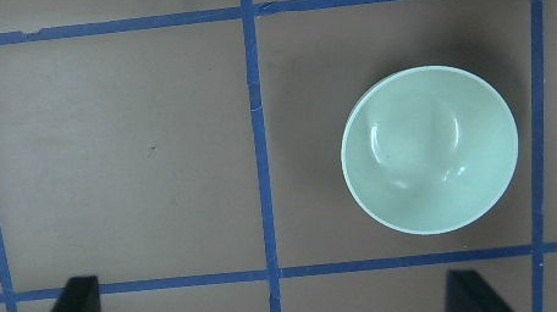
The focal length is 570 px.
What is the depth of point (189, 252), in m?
0.513
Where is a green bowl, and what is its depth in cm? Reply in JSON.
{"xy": [429, 143], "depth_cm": 48.2}
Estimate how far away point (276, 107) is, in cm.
48.6
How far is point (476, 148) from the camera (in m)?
0.464
